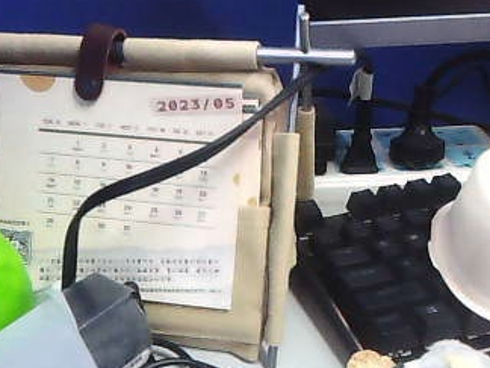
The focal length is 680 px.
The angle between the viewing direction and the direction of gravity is 64 degrees.
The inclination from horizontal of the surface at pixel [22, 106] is 68 degrees.
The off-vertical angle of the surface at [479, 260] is 14 degrees.
